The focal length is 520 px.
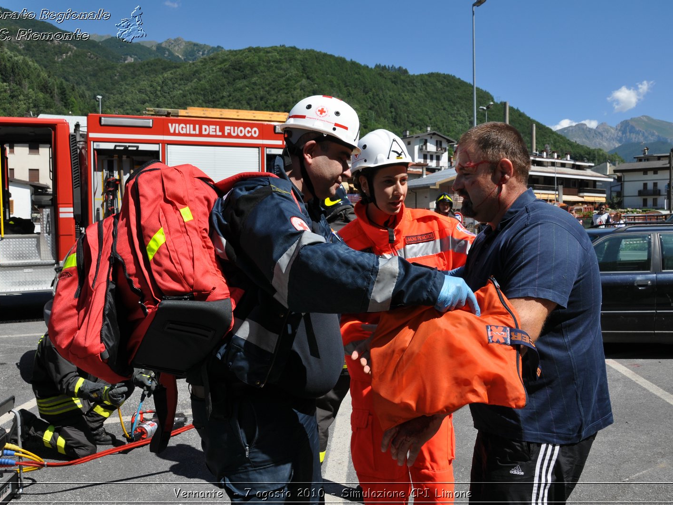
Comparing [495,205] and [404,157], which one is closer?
[495,205]

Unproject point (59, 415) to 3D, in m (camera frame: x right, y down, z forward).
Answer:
(-2.23, 1.32, 4.10)

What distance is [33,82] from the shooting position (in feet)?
143

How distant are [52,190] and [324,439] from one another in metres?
7.52

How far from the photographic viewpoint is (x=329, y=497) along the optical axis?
141 inches

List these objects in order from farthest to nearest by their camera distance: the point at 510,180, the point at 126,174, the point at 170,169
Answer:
the point at 126,174
the point at 510,180
the point at 170,169

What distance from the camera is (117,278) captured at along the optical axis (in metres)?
1.68

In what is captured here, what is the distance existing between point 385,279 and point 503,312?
383 millimetres

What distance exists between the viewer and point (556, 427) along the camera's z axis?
74.3 inches

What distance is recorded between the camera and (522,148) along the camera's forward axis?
212 cm

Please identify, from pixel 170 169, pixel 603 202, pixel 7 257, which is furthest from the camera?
pixel 603 202

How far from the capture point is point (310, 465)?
1.96 m

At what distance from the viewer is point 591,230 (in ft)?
25.2

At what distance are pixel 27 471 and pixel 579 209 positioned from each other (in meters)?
60.3

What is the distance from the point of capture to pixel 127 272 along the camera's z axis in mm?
1643

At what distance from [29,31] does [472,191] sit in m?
9.40

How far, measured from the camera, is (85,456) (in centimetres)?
408

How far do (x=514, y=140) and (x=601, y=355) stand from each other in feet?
2.97

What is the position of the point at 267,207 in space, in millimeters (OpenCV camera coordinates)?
(-213, -138, 1590)

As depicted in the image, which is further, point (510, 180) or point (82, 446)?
point (82, 446)

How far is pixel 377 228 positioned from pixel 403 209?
27 cm

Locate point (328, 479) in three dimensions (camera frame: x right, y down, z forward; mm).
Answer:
(-57, 1689, 3840)

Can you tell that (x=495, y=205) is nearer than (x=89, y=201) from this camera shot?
Yes
